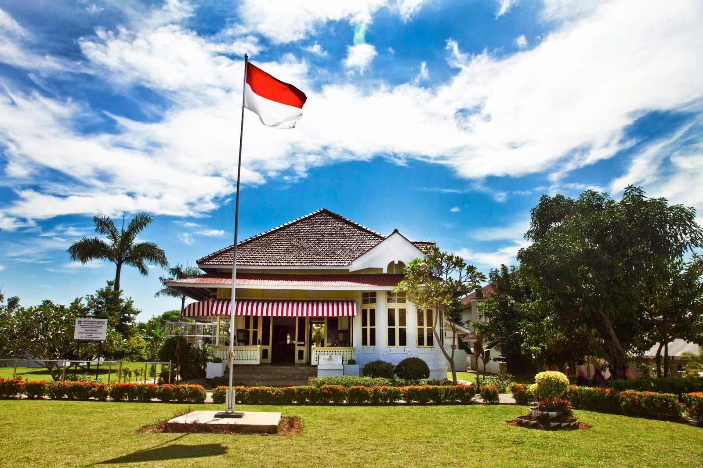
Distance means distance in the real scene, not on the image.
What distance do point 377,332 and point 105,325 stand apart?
36.1 feet

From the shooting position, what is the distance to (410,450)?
9.09 metres

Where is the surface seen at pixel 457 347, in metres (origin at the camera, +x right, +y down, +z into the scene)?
(8.87, 9.53, 39.28)

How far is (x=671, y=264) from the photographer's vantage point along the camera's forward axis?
17.2m

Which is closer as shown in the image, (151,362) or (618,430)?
(618,430)

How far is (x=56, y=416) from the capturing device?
1154cm

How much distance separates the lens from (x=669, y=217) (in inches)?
646

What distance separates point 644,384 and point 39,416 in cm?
1692

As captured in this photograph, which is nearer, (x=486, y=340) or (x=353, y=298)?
(x=353, y=298)

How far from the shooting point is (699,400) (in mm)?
12062

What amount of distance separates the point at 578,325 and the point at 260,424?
1445 centimetres

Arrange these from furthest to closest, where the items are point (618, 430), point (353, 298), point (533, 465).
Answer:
point (353, 298)
point (618, 430)
point (533, 465)

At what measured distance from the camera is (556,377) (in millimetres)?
12109

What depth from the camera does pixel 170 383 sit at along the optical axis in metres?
17.2

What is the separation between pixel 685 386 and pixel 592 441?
6.35m

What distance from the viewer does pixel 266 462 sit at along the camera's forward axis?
786 centimetres

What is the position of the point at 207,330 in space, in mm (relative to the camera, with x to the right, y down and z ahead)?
(-9863, 6641, 32094)

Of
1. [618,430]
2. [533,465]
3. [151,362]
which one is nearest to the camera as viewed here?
[533,465]

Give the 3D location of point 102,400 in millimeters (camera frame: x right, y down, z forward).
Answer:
(-7804, 5214, 14680)

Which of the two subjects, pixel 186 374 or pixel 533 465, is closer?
pixel 533 465

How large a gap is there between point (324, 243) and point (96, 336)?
11131 millimetres

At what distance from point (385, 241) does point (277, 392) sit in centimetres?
960

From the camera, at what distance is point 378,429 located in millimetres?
10992
